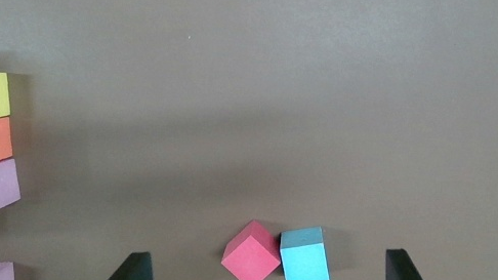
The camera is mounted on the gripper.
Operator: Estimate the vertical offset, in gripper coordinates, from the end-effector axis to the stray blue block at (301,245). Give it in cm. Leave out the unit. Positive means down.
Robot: +17.4
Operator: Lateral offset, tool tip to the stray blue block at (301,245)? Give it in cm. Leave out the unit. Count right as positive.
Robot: +2.2
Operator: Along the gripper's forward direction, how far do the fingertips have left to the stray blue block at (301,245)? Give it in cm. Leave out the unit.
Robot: 37.6
